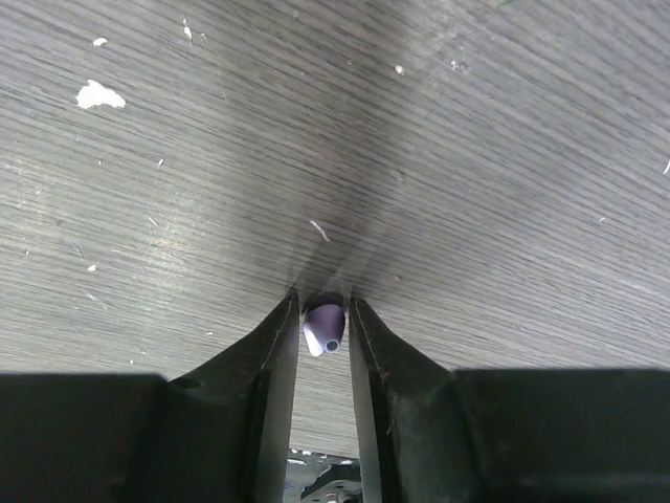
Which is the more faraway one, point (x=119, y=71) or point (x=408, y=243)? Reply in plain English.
Point (x=408, y=243) is farther.
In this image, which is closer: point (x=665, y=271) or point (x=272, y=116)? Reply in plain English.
Pretty sure it's point (x=272, y=116).
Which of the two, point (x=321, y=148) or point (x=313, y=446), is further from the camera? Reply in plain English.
Point (x=313, y=446) is deeper.
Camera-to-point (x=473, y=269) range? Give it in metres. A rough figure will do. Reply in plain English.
0.14 meters, roughly.
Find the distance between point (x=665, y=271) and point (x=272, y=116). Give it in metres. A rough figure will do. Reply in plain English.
It comes to 0.14 meters.
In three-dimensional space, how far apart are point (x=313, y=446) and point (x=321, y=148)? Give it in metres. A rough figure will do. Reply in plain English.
About 0.21 meters apart.
